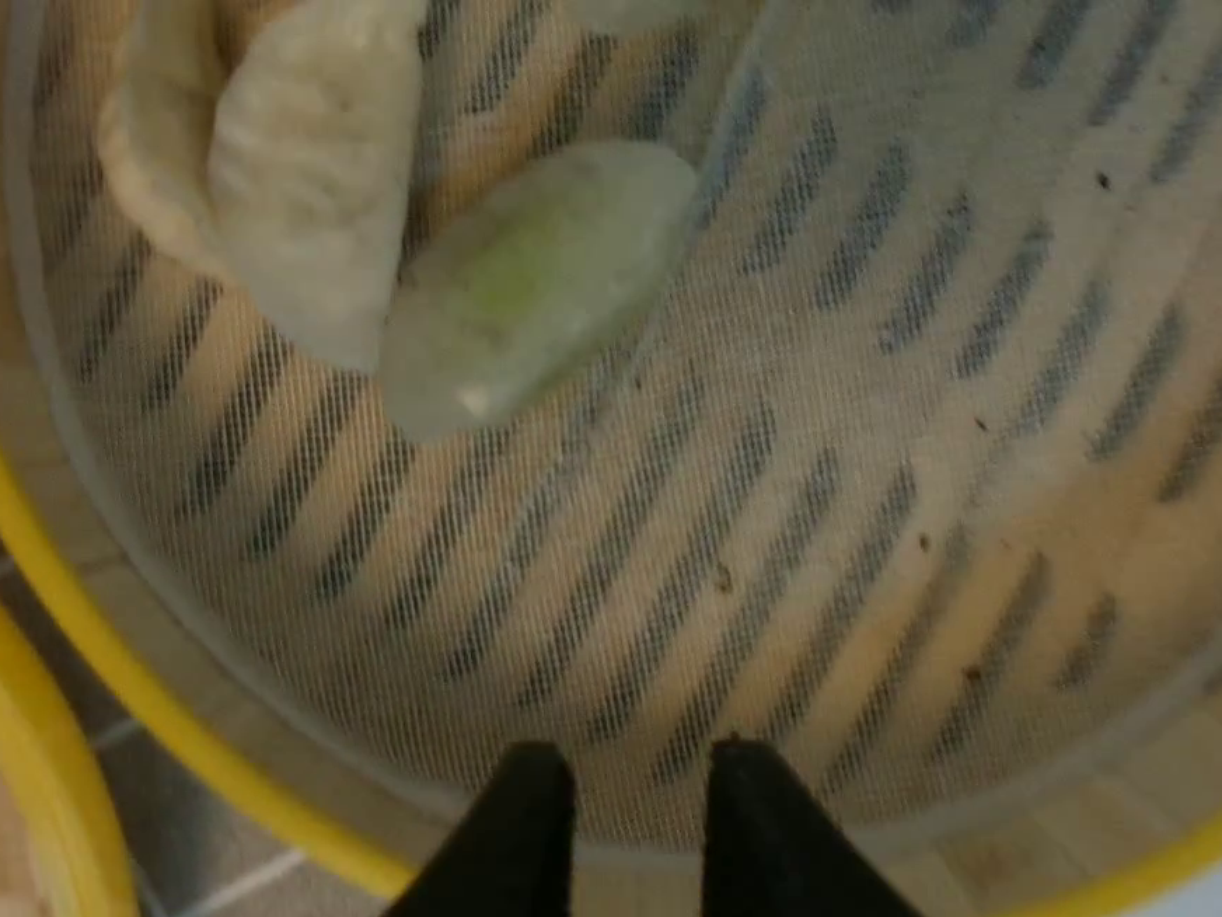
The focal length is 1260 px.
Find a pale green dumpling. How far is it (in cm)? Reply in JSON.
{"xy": [536, 278], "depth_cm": 20.5}
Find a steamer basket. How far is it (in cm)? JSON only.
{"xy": [1085, 642], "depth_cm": 22.0}
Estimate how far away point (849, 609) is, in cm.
22.0
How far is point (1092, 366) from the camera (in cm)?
22.1
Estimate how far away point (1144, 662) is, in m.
0.218
